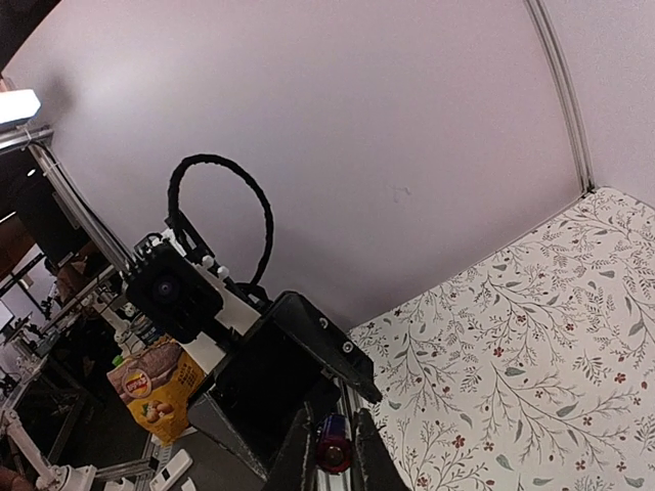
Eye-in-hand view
Query: From this vantage point, how far off is the spot at pixel [233, 47]?
A. 301mm
B. 944mm
C. 533mm
Result: C
Query: The spot at pixel [328, 401] is how far from the camera?
A. 199mm
B. 305mm
Result: A
Query: distance camera the spot at pixel [314, 80]
A. 384mm
B. 864mm
C. 576mm
Result: C
Query: If I'm looking through this camera, how far away is the spot at pixel [107, 82]?
A. 520mm
B. 859mm
Result: A
Query: Camera distance of the spot at pixel [140, 238]?
A. 1384mm
B. 318mm
C. 663mm
D. 2889mm
Result: C
Query: Report the point-to-point distance between the spot at pixel [107, 82] and the spot at pixel [233, 47].
A. 902mm
B. 254mm
C. 478mm
Result: B
Query: Calculate the distance from the spot at pixel [314, 80] to the spot at pixel [328, 401].
A. 540mm
B. 1051mm
Result: A
